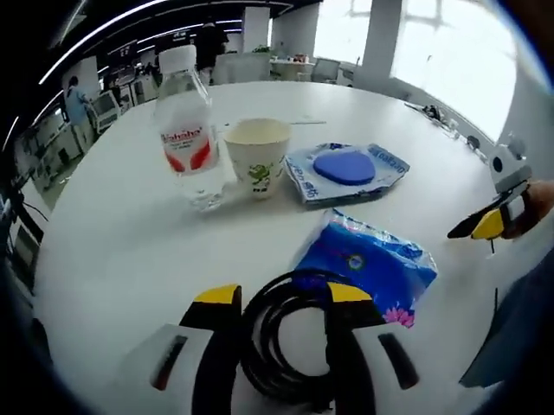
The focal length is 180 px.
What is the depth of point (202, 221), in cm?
19.4
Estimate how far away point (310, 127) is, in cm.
37.7
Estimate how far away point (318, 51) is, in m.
2.92
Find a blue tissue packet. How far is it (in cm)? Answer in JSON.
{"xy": [369, 264], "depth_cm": 14.7}
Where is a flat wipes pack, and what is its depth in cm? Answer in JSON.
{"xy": [344, 171], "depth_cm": 25.1}
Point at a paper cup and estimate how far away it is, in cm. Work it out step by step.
Location: (258, 156)
Edge pixels: (227, 149), (283, 163)
Span in the image = √((283 − 227)² + (163 − 149)²) = 58 px
Physical span ≈ 5.8 cm
Distance from the camera = focal length × physical span / span in the image = 180 × 5.8 / 58 = 18.0 cm
